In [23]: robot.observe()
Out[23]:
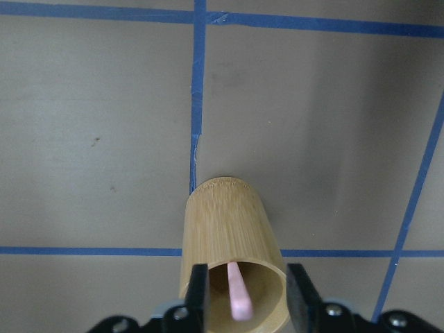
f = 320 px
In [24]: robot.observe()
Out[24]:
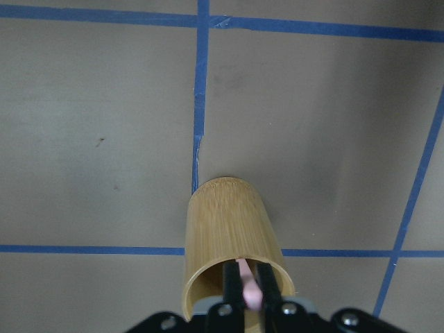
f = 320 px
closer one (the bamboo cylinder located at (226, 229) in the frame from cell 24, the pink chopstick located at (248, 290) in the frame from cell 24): the pink chopstick
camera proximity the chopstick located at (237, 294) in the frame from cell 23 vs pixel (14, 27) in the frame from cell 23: the chopstick located at (237, 294) in the frame from cell 23
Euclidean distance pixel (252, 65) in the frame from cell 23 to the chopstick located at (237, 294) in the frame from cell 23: 20.9 centimeters
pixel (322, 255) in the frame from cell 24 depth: 37.8 centimeters
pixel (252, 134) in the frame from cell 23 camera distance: 31.0 centimeters
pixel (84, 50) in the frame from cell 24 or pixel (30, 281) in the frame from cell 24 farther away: pixel (30, 281) in the frame from cell 24
